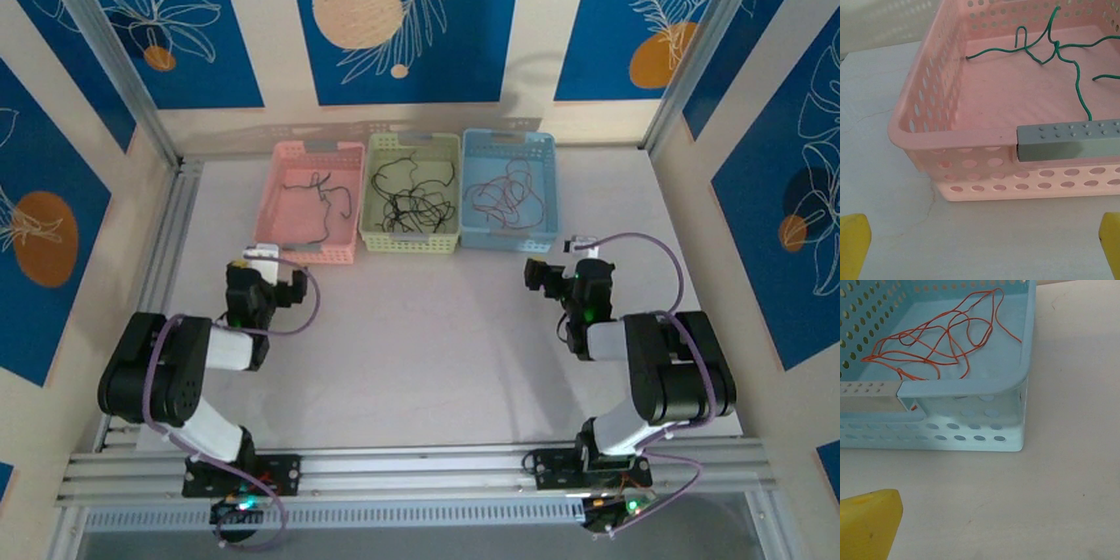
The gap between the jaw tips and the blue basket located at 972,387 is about 55 millimetres.
